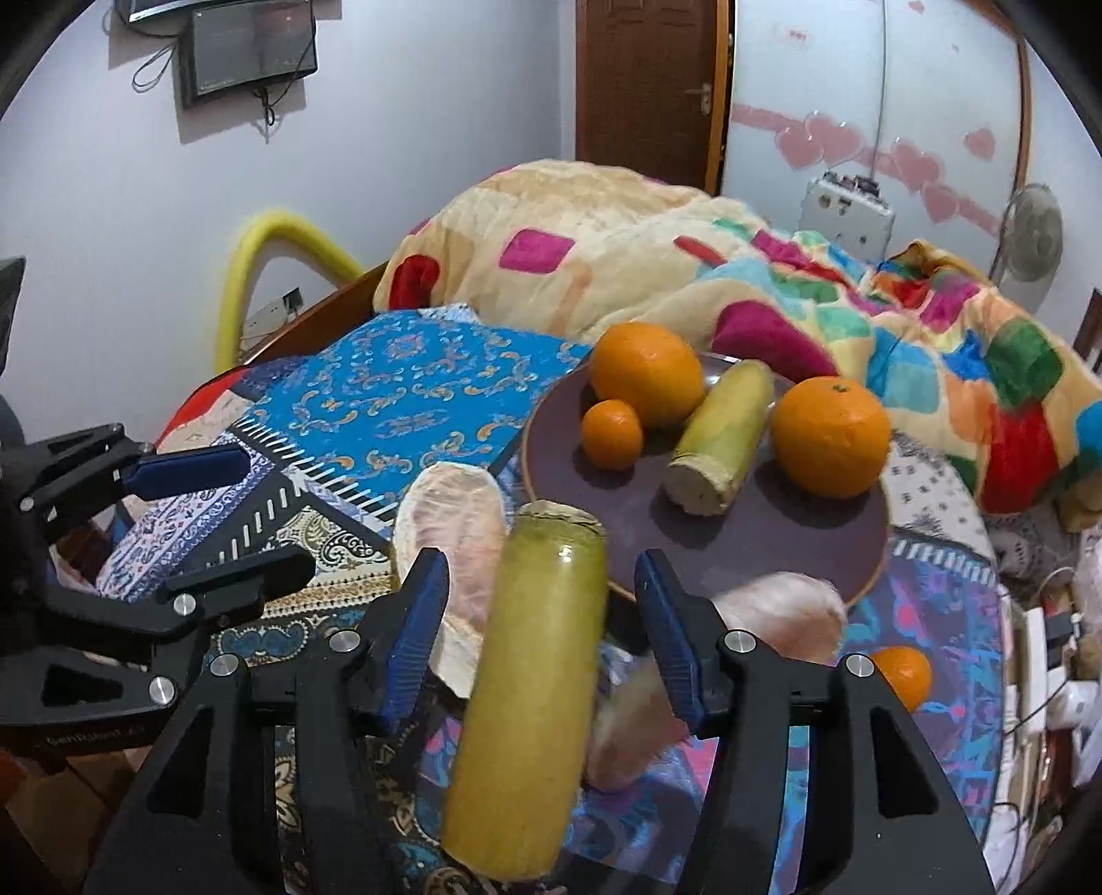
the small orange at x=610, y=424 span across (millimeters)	28
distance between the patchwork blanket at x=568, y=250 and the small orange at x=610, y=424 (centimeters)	41
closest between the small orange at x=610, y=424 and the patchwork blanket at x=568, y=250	small orange
